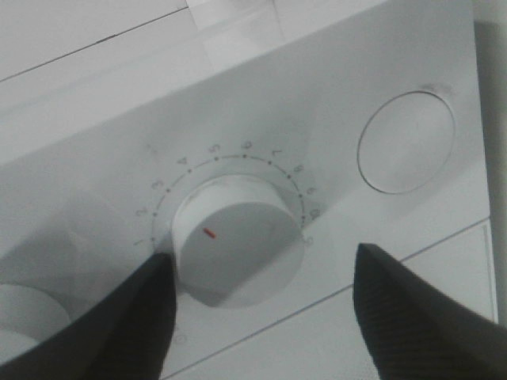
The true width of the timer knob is 36 millimetres.
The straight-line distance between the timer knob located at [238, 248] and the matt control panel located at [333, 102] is 50 millimetres.
